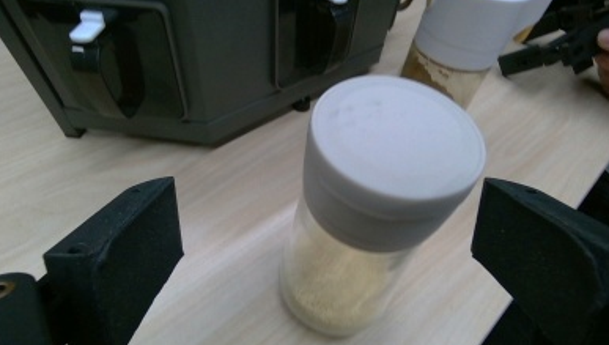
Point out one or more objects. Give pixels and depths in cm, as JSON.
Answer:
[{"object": "grey-lidded jar", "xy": [372, 200], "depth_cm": 10.9}]

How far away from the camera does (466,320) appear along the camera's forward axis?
8.30 inches

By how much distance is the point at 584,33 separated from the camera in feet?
1.139

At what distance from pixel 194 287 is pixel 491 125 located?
30.8 cm

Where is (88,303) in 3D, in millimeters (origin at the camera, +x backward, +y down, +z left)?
(-61, 24, 40)

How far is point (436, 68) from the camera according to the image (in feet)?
0.982

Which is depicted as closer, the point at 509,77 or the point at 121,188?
the point at 121,188

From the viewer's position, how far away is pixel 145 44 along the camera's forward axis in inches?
7.98

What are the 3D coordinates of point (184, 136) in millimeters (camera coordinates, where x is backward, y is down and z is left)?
(-267, -28, 94)

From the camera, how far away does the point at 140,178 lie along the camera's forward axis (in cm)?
25.4

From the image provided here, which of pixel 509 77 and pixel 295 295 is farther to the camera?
pixel 509 77

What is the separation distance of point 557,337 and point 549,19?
0.439 m

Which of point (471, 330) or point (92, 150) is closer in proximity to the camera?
point (471, 330)

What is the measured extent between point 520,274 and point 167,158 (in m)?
0.249

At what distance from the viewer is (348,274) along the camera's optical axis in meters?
0.147

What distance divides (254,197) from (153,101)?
0.097m

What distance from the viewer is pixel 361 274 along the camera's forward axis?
145 millimetres

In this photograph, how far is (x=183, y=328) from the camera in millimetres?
190
